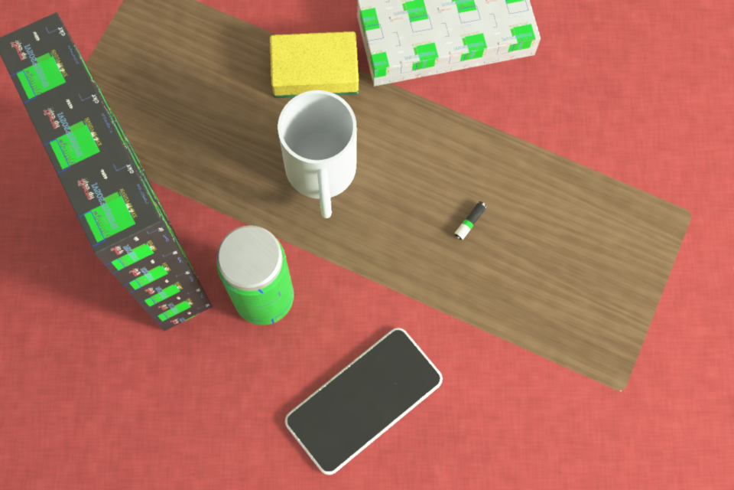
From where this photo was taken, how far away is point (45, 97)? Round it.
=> 77 cm
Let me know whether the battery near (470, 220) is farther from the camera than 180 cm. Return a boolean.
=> False
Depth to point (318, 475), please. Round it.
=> 97 cm
